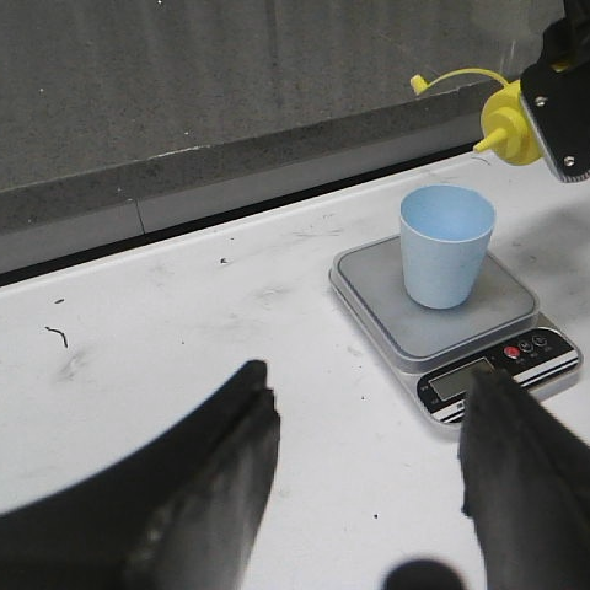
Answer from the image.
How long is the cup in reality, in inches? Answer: 4.0
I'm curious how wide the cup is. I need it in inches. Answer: 2.6
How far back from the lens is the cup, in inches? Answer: 20.0
